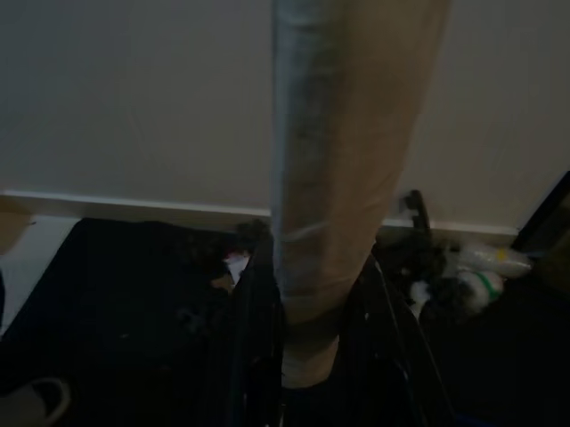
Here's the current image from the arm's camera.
In camera coordinates, the spot at (433,249) has a depth of 56.4 cm.
The range from the camera to the tan broom stick at (344,168) is 5.6 cm.
By my estimate, the spot at (378,121) is 5.6 cm from the camera.
